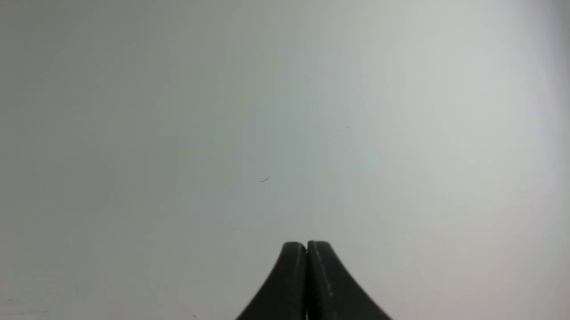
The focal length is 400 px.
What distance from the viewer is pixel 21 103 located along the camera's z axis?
72.1 centimetres

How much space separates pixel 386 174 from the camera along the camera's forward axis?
67.8cm

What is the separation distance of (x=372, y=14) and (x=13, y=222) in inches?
28.39

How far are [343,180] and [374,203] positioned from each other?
0.209 ft

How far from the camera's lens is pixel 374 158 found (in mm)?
682

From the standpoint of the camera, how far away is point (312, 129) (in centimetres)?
69.4

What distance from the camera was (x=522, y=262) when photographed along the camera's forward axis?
653mm

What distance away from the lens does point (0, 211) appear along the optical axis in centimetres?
70.5

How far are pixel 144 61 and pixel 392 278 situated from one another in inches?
22.27

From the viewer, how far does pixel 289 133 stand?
2.284ft

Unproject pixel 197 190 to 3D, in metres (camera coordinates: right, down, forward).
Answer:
(-0.167, 0.039, 0.698)

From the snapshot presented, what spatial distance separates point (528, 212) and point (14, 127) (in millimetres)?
889

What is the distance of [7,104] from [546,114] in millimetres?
931

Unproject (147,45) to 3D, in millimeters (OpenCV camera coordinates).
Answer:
(-259, -218, 720)

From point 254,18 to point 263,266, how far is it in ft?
1.416

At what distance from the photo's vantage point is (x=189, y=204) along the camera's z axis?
696mm

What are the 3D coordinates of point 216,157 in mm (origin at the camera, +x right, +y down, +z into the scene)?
(-134, -17, 700)

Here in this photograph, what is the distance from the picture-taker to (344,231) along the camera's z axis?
26.53 inches
